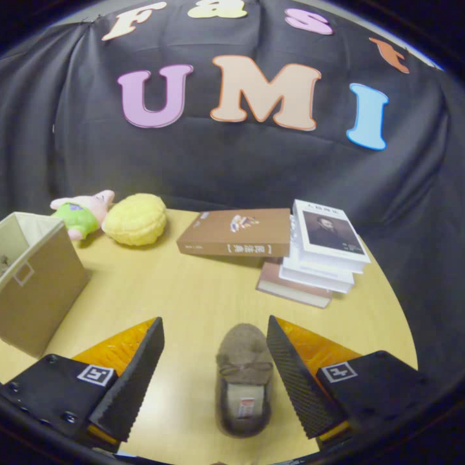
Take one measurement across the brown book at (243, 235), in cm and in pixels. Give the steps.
Actual size ≈ 26.1 cm
Opposite edges: (181, 235), (290, 235)
Size in pixels = 290 - 181 = 109 px
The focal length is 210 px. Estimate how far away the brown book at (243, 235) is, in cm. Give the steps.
Distance from the camera = focal length * actual size / size in pixels = 210 * 26.1 / 109 = 50.3 cm
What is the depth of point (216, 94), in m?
0.549
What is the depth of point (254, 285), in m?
0.447
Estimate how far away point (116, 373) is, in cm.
6.7
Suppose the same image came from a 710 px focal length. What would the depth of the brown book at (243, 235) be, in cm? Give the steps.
Distance from the camera = focal length * actual size / size in pixels = 710 * 26.1 / 109 = 170.0 cm
